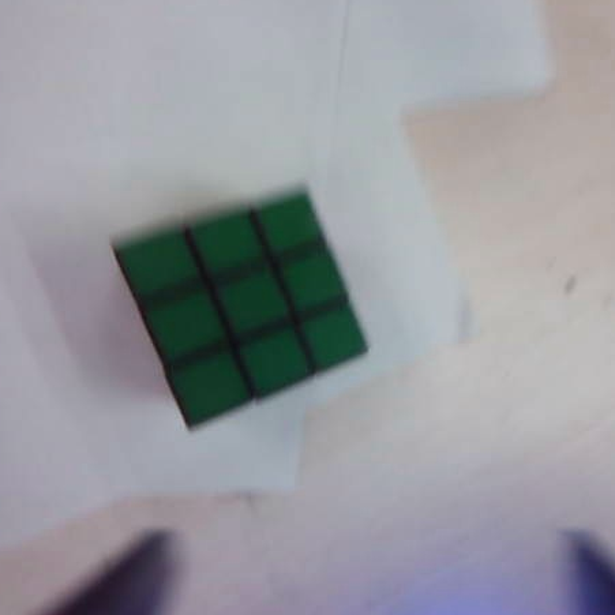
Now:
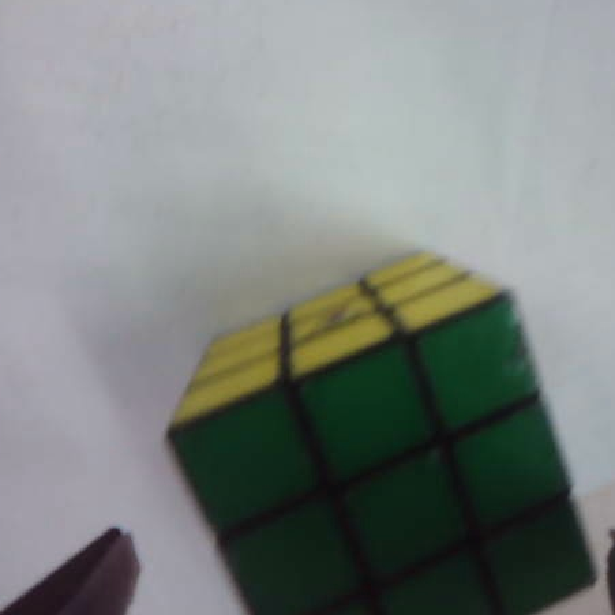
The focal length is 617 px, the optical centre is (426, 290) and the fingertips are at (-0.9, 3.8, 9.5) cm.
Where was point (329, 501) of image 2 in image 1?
[208, 290]
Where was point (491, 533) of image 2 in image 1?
[303, 317]
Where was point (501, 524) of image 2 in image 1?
[309, 312]
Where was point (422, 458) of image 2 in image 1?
[261, 271]
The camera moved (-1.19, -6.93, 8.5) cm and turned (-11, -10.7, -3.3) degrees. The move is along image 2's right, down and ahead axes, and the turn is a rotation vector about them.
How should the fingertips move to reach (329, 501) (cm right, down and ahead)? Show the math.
Match in image 1: (208, 290)
Lens distortion: small
Without the rotation = (208, 290) rotated by (11, 10.7, 3.3) degrees = (332, 164)
Disparity in y = 164 − 501 = -337 px
Pixels from centre = 164 − 290 = -126 px
Depth = (focal length × move down − pixels from centre × move ahead) / disparity = (617 × (-6.93) − (-126) × 8.5) / (-337) = (-4275.81 − (-1071)) / (-337) = -3204.81 / (-337) = 9.5 cm
Right of the camera = (x − centre x) × depth / focal length = (329 − 426) × 9.5 / 617 = -1.5 cm
Down from the camera = (y − centre y) × depth / focal length = (501 − 290) × 9.5 / 617 = 3.2 cm
From the fingertips = (right, down, depth) − fingertips = (-1.5, 3.2, 9.5) − (-0.9, 3.8, 9.5) = (-0.6, -0.6, 0.0) cm
Between the fingers? yes
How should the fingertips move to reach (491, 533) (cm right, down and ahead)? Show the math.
Match in image 1: (303, 317)
Lens distortion: small
Without the rotation = (303, 317) rotated by (11, 10.7, 3.3) degrees = (421, 194)
Disparity in y = 194 − 533 = -339 px
Pixels from centre = 194 − 290 = -96 px
Depth = (focal length × move down − pixels from centre × move ahead) / disparity = (617 × (-6.93) − (-96) × 8.5) / (-339) = (-4275.81 − (-816)) / (-339) = -3459.81 / (-339) = 10.2 cm
Right of the camera = (x − centre x) × depth / focal length = (491 − 426) × 10.2 / 617 = 1.1 cm
Down from the camera = (y − centre y) × depth / focal length = (533 − 290) × 10.2 / 617 = 4.0 cm
From the fingertips = (right, down, depth) − fingertips = (1.1, 4.0, 10.2) − (-0.9, 3.8, 9.5) = (2.0, 0.2, 0.7) cm
Between the fingers? maybe
